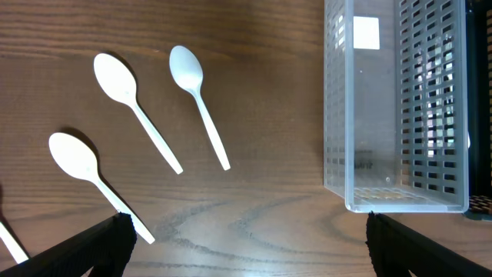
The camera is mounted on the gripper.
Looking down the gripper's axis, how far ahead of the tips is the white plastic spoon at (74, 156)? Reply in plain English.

Along the tool axis, the white plastic spoon at (74, 156) sits beyond the tool tip by 0.178 m.

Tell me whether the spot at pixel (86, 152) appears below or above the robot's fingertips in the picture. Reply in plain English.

The spot at pixel (86, 152) appears above the robot's fingertips in the picture.

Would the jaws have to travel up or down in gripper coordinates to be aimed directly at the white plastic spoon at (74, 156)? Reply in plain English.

To aim directly at the white plastic spoon at (74, 156), the end effector must shift, in its own frame, down.

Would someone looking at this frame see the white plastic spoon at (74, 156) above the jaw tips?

Yes.

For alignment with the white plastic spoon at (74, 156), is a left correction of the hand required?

yes

